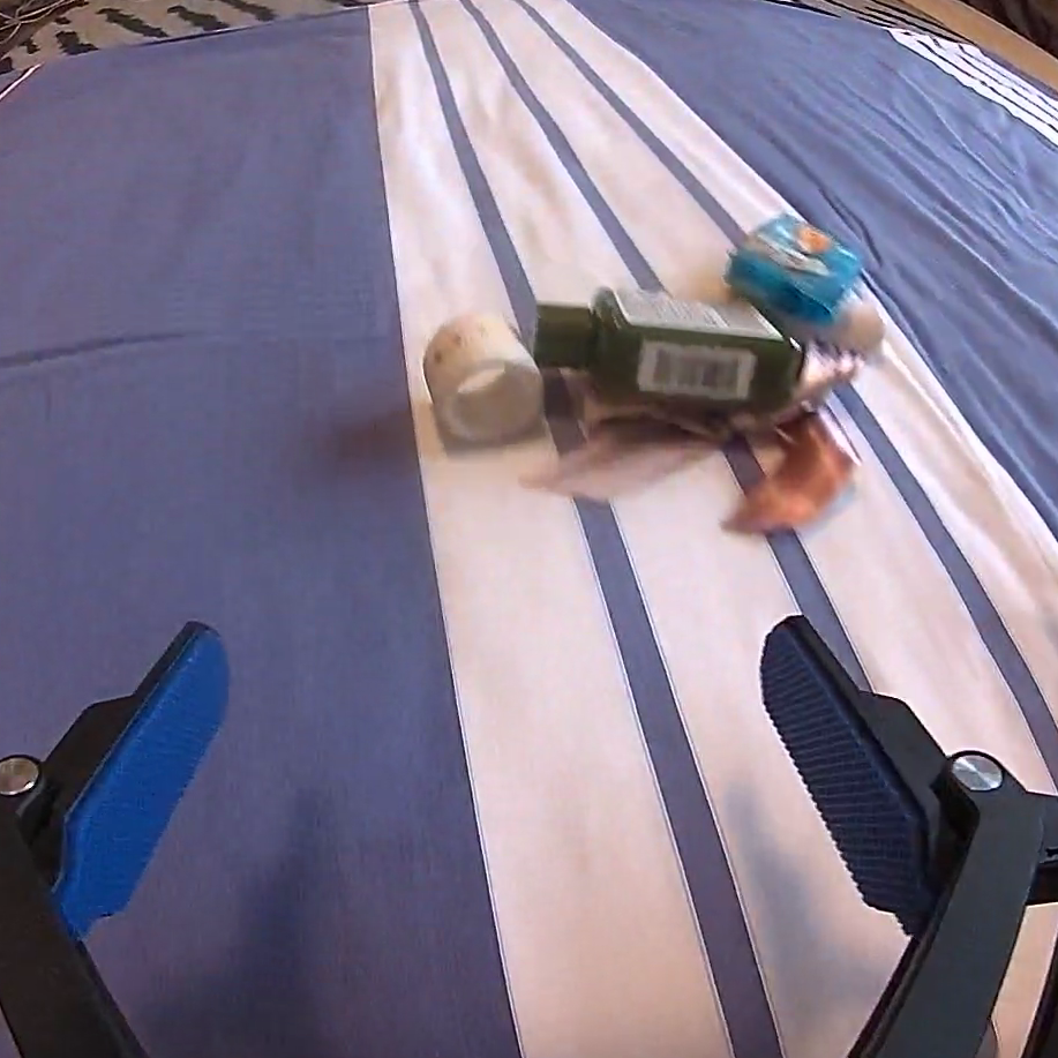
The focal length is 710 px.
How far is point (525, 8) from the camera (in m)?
0.606
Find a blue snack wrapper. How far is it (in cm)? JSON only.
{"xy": [793, 263], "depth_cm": 23.3}
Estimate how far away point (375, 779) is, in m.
0.150
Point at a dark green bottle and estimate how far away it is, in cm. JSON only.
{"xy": [674, 360], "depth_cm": 20.6}
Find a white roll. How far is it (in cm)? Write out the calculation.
Pixel: (484, 382)
Edges: (466, 315), (501, 445)
Size in pixels = √((501 − 466)² + (445 − 315)²) = 135 px
Actual size ≈ 4.2 cm
Distance from the camera = focal length × actual size / size in pixels = 710 × 4.2 / 135 = 22.1 cm
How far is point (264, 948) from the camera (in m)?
0.119
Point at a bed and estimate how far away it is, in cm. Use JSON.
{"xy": [37, 382], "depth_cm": 24.1}
